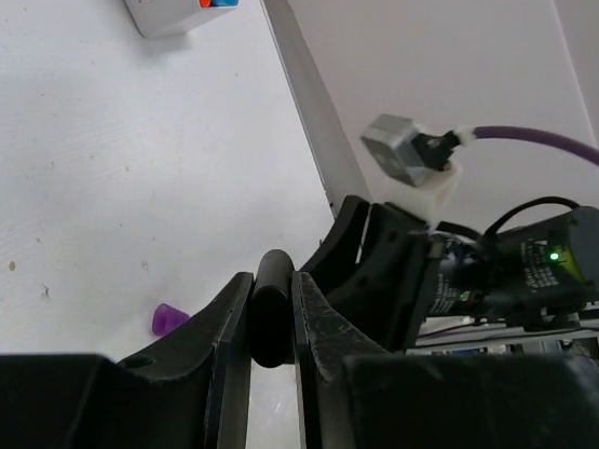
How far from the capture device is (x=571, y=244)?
238 mm

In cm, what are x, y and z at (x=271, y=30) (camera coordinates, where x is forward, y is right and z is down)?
(72.5, -4.8, -33.1)

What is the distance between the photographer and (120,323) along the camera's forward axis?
0.32 meters

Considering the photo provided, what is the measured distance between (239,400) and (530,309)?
26.3cm

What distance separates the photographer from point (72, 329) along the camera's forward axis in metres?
0.28

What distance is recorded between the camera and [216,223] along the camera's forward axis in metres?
0.46

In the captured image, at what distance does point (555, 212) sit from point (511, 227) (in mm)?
82

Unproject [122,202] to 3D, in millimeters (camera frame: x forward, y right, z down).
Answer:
(342, -145, -18)

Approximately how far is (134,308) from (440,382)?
33.3 centimetres

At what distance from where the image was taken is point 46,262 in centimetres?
27.2

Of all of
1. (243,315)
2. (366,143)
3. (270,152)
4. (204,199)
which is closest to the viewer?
(243,315)

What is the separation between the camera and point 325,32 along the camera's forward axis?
770 millimetres

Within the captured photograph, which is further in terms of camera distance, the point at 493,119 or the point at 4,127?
the point at 493,119

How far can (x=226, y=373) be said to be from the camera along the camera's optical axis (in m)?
0.08

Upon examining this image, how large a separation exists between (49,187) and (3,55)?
9.1 centimetres

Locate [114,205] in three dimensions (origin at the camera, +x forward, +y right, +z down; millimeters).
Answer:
(334, -148, -15)

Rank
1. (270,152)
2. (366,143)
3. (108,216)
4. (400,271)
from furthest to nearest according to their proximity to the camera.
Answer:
(270,152), (108,216), (366,143), (400,271)

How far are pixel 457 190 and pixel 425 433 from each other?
86.0cm

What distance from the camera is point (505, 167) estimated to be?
2.647 ft

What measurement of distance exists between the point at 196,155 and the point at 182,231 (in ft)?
0.30

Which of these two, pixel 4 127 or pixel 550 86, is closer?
pixel 4 127

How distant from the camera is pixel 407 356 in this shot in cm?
3.5

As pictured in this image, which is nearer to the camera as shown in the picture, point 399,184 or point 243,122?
point 399,184
